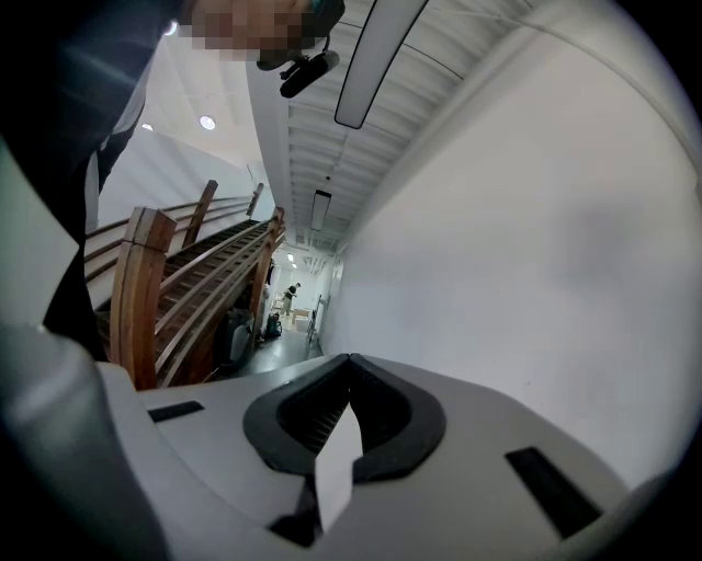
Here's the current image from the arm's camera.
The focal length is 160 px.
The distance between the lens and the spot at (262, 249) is 2.2 metres.
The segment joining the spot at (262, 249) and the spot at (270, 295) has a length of 0.7 metres.
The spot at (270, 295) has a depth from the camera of 2.4 metres.
